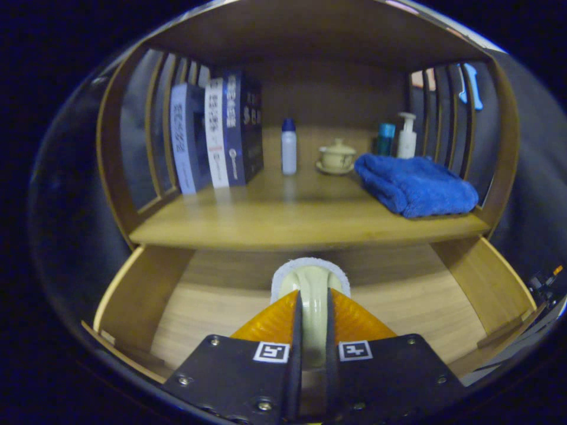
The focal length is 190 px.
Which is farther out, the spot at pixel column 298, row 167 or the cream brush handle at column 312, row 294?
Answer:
spot at pixel column 298, row 167
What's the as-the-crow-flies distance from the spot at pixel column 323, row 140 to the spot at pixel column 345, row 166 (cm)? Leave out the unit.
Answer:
13
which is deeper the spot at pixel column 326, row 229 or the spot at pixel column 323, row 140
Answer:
spot at pixel column 323, row 140
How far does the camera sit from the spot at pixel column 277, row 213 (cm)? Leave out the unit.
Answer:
25
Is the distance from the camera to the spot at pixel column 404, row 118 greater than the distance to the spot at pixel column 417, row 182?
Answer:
yes
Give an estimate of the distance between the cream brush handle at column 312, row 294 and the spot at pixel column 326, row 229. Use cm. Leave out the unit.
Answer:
10
